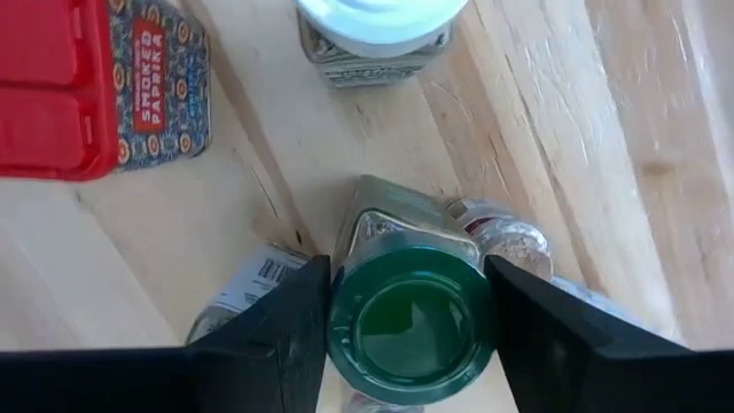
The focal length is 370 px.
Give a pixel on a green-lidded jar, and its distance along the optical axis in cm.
412,319, 9 cm
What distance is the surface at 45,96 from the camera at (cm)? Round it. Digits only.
10
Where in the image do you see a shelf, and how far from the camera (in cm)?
shelf not visible
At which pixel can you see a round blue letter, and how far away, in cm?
round blue letter not found
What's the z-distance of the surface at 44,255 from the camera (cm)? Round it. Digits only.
19
